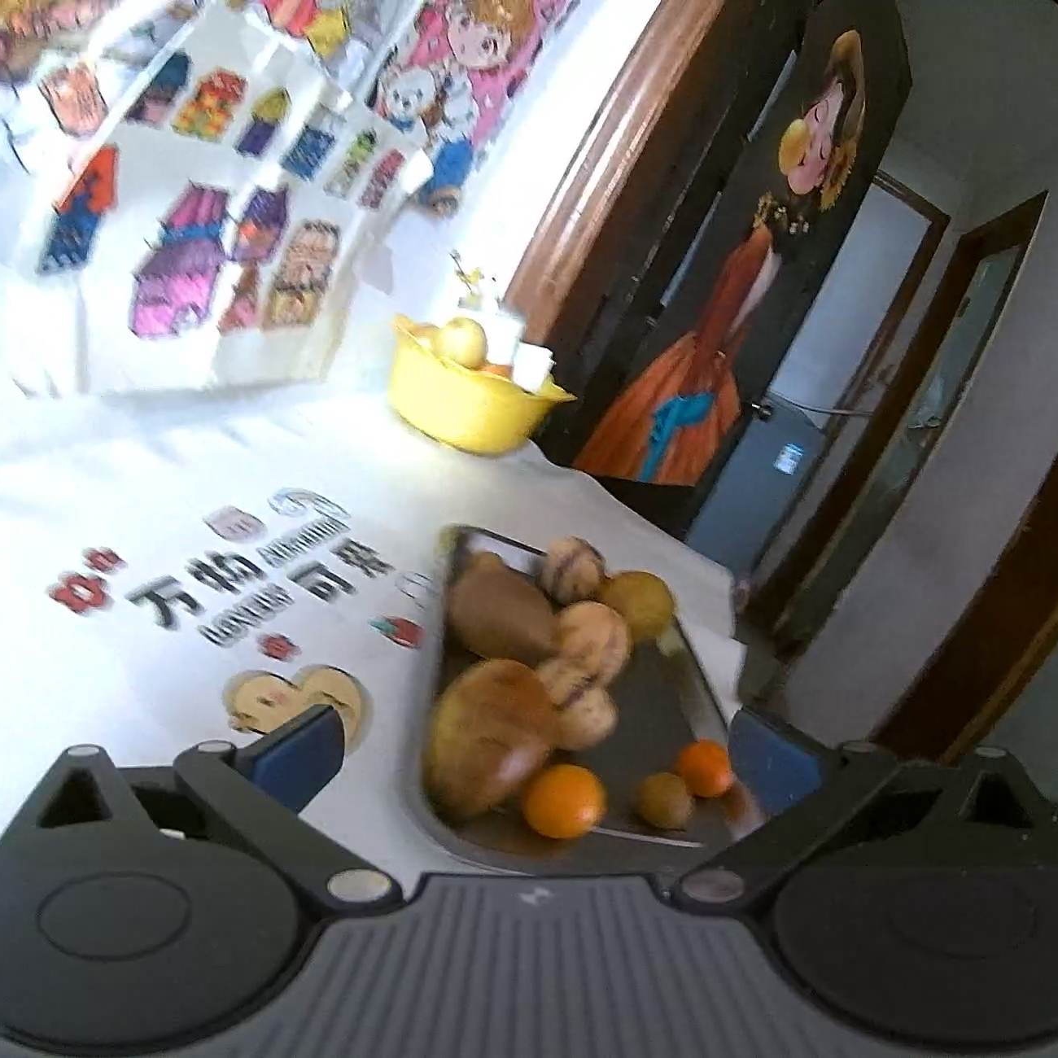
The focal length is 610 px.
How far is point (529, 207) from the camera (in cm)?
65.9
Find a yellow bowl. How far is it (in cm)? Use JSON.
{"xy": [478, 413], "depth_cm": 59.3}
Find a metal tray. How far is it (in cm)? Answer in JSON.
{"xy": [668, 706], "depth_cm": 38.5}
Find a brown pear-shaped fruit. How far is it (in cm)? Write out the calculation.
Location: (496, 718)
Opposite edges: (425, 779), (546, 691)
Apparent span = sqrt((546 - 425)^2 + (779 - 691)^2) = 150 px
Physical span ≈ 6.3 cm
Depth = focal length * physical span / apparent span = 610 * 6.3 / 150 = 25.6 cm
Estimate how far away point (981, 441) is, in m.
1.189
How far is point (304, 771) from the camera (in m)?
0.111
